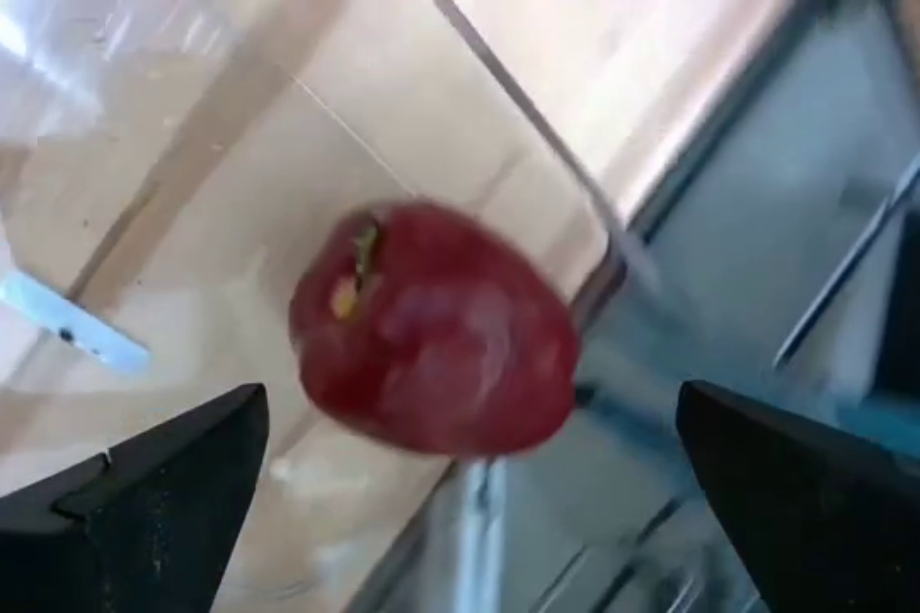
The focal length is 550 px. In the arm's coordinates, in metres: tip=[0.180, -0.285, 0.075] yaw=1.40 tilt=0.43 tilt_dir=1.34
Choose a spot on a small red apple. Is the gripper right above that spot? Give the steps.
Small red apple: pixel (435, 329)
Where the gripper would land: (452, 386)
Error right in the image ≈ -0.001 m
Error up in the image ≈ 0.012 m
Image right, in the arm's axes = (cos(yaw), sin(yaw)) = (cos(1.40), sin(1.40)) = (0.170, 0.985)
Image up, in the arm's axes = (-sin(yaw), cos(yaw)) = (-0.985, 0.170)
Move = error right × image right + error up × image up = -0.001 × (0.170, 0.985) + 0.012 × (-0.985, 0.170) = (-0.012, 0.001) m
New position = tip + move = (0.180, -0.285) + (-0.012, 0.001) = (0.168, -0.284) m
Distance to move = √((-0.012)² + 0.001²) = 0.012 m
Lined up (within 0.02 m)? 0.012 < 0.02, so yes
